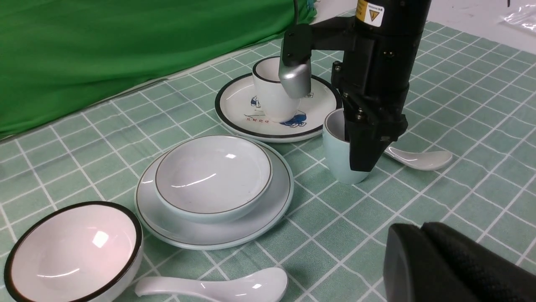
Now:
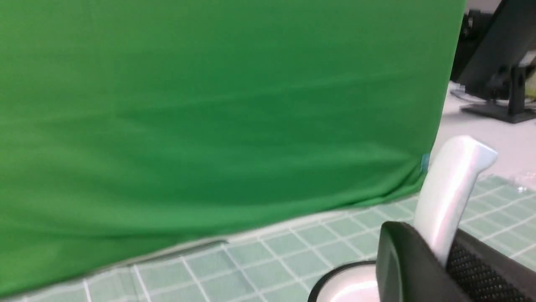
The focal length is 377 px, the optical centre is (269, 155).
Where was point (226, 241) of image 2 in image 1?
[166, 79]
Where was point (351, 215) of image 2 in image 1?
[254, 50]
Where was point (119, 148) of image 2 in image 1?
[76, 22]
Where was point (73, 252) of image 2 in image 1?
[69, 96]
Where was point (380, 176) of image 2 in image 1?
[272, 18]
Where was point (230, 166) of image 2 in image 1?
[155, 25]
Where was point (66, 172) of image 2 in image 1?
[48, 43]
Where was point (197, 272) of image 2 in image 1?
[150, 97]
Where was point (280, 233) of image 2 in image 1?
[203, 68]
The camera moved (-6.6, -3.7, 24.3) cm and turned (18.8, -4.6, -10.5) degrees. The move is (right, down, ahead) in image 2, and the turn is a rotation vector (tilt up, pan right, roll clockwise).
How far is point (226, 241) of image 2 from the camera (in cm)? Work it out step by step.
In image 1: (166, 79)
Lens distortion: small
With the camera's turn undone = (166, 79) rotated by (-18.8, 4.6, 10.5) degrees = (203, 189)
Parallax in y = 189 - 241 = -52 px
Pixels from centre = 189 - 155 = 34 px
Depth = (focal length * move down - pixels from centre * move ahead) / parallax = (377 * (-3.7) - 34 * 24.3) / (-52) = (-1394.9 - 826.2) / (-52) = -2221.1 / (-52) = 42.7 cm
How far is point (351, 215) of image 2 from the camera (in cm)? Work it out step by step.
In image 1: (254, 50)
Lens distortion: small
With the camera's turn undone = (254, 50) rotated by (-18.8, 4.6, 10.5) degrees = (292, 177)
Parallax in x = 292 - 351 = -59 px
Pixels from centre = 292 - 269 = 23 px
Depth = (focal length * move right - pixels from centre * move ahead) / parallax = (377 * (-6.6) - 23 * 24.3) / (-59) = (-2488.2 - 558.9) / (-59) = -3047.1 / (-59) = 51.6 cm
